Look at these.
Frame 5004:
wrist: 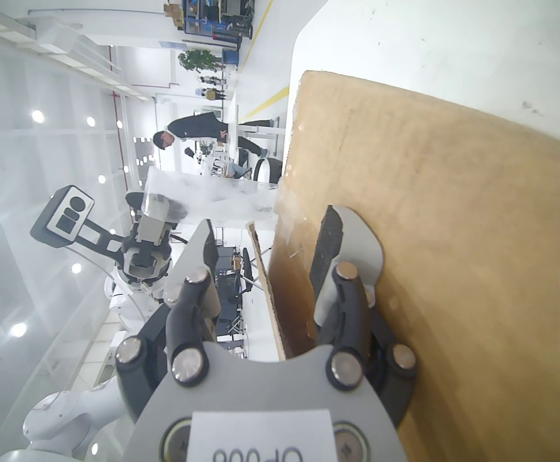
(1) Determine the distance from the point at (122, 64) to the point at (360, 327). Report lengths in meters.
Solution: 8.39 metres.
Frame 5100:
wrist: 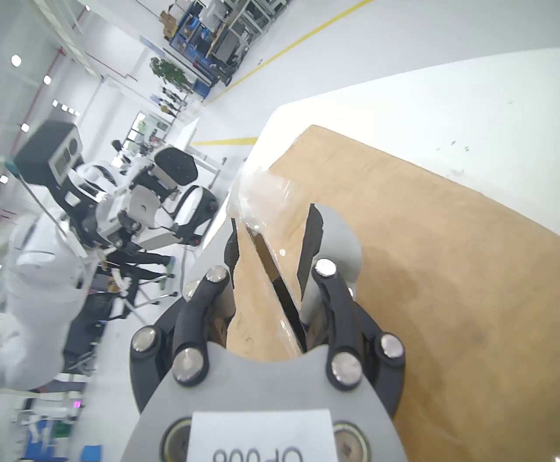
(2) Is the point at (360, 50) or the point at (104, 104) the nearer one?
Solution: The point at (360, 50).
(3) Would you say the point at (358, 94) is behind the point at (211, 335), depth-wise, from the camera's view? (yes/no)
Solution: Yes.
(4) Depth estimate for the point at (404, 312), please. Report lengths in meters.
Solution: 0.10 metres.
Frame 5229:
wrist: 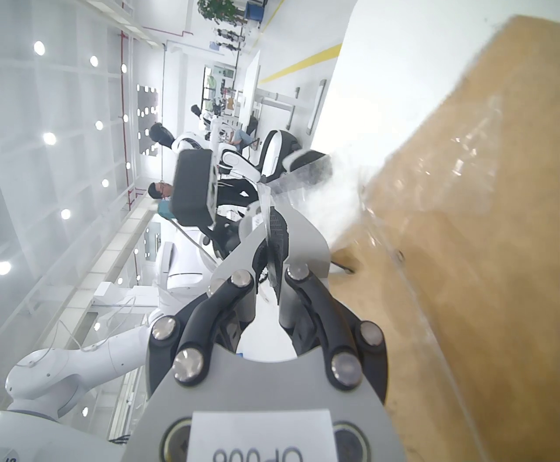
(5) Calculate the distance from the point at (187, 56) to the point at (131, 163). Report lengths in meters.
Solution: 3.60 metres.
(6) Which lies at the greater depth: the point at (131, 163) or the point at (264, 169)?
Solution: The point at (131, 163).
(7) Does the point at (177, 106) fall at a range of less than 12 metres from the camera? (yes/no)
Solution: Yes.
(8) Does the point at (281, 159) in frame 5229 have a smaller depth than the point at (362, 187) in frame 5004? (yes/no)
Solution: No.
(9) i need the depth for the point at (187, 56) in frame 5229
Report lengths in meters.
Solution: 5.84 metres.
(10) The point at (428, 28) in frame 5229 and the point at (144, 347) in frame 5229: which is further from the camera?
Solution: The point at (144, 347) in frame 5229.
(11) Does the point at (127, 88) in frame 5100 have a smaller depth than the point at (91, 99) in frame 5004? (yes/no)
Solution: No.
